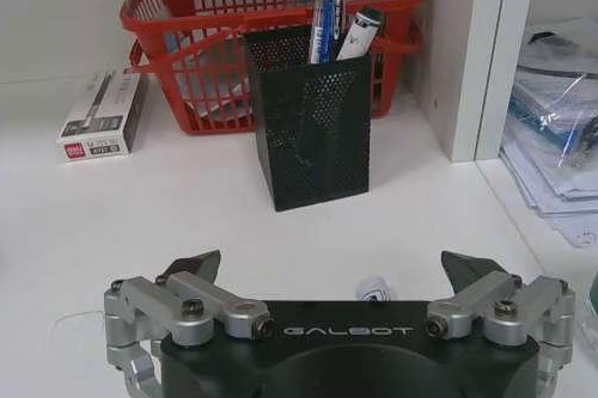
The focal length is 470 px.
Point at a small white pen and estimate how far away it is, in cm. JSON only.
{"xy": [373, 288], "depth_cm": 26.6}
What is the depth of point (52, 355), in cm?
25.3
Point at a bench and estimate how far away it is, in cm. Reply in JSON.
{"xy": [75, 257], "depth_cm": 31.3}
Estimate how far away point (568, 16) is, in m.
0.561
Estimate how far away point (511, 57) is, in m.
0.325
